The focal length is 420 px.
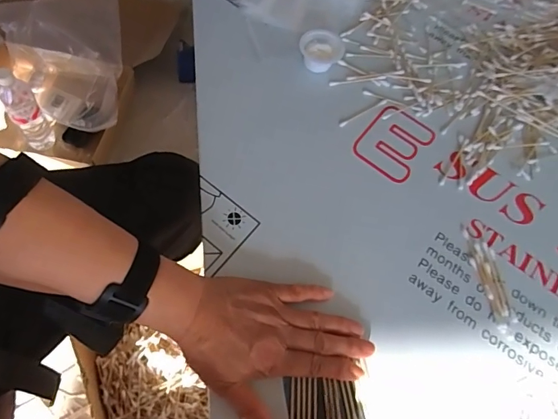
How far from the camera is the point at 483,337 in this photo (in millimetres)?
419

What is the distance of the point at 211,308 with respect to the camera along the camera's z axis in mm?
353

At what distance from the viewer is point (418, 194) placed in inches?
18.37

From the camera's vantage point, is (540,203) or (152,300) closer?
(152,300)

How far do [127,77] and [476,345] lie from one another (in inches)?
34.49

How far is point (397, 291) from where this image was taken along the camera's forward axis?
42.6cm

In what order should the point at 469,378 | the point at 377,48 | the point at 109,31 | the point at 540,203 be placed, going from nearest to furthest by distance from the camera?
the point at 469,378 → the point at 540,203 → the point at 377,48 → the point at 109,31

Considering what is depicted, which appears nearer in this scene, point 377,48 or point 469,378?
point 469,378

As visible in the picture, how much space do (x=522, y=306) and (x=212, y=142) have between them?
35.3 centimetres

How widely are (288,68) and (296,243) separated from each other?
0.724 feet

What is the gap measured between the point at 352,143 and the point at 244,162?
0.415 ft

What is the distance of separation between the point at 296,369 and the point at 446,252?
0.20 metres

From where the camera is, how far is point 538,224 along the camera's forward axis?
475mm

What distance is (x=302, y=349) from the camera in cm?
37.2

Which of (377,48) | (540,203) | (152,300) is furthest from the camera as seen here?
(377,48)

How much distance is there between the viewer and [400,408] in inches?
15.23

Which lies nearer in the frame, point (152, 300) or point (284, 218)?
point (152, 300)

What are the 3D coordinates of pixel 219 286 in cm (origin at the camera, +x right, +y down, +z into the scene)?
(-5.4, 6.7, 37.3)

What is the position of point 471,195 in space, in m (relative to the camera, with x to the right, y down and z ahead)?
(0.209, -0.018, 0.478)

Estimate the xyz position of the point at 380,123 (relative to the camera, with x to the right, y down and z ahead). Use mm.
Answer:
(118, -102, 497)

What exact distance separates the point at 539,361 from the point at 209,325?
30.7 cm

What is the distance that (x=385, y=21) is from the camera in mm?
557

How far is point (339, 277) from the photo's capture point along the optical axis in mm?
428
